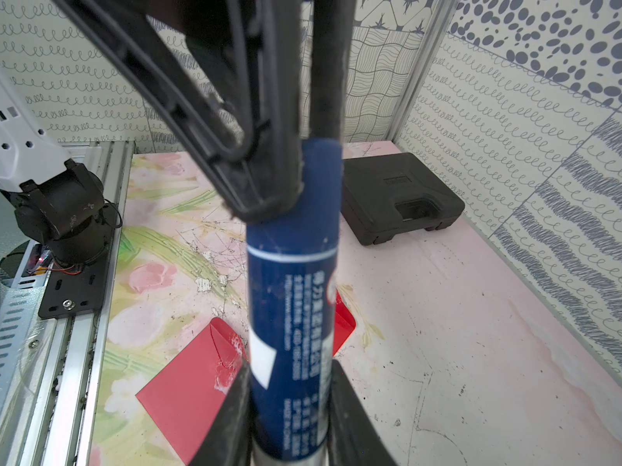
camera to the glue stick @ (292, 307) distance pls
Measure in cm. Approximately 6.4 centimetres
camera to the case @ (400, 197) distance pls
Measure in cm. Approximately 52.5 centimetres
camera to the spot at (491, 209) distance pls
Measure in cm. Approximately 61.6 centimetres
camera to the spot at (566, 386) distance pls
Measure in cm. Approximately 42.3 centimetres
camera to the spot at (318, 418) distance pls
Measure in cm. Approximately 7.0 centimetres
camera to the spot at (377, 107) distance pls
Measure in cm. Approximately 77.0 centimetres
